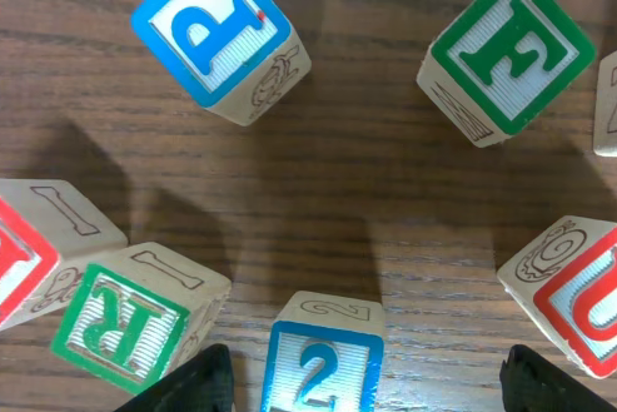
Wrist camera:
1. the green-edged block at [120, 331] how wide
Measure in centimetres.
Roughly 2.9cm.
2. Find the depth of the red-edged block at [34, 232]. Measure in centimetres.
Roughly 10.2cm.
